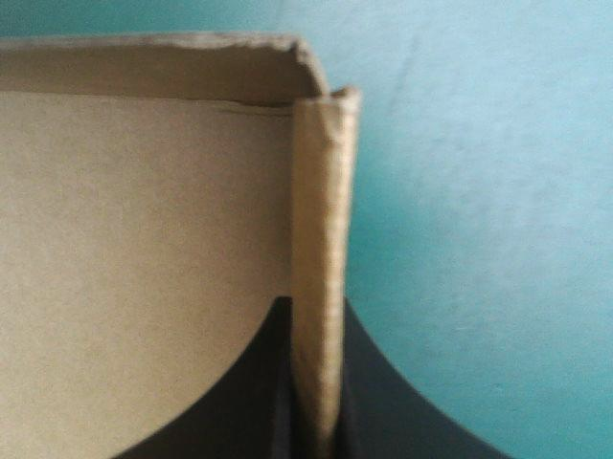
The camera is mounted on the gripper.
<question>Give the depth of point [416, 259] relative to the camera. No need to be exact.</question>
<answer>0.17 m</answer>
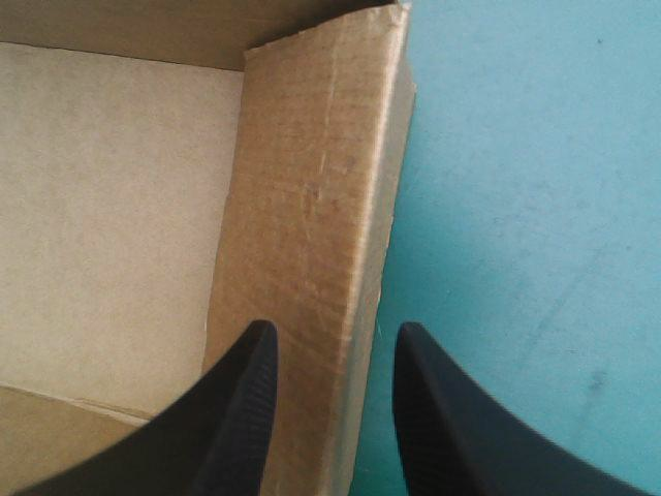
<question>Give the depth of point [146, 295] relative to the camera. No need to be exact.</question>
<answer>0.25 m</answer>
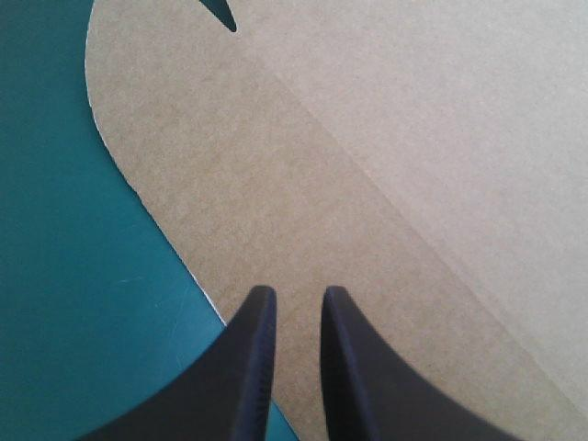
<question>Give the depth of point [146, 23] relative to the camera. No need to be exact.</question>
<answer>0.26 m</answer>
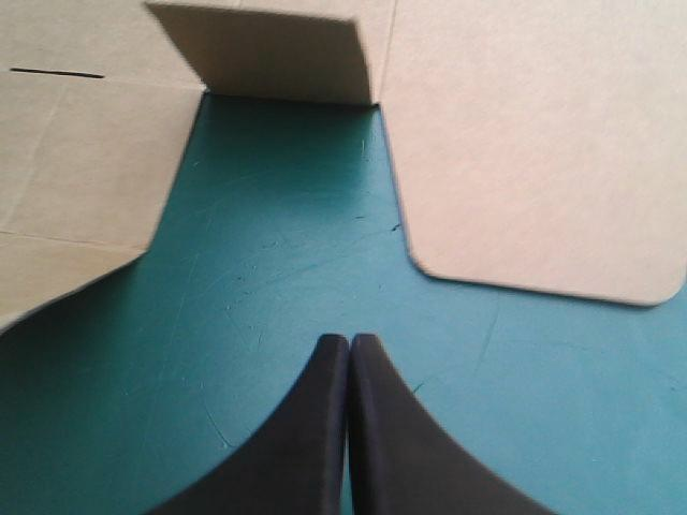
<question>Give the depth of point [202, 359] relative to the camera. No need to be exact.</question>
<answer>0.23 m</answer>
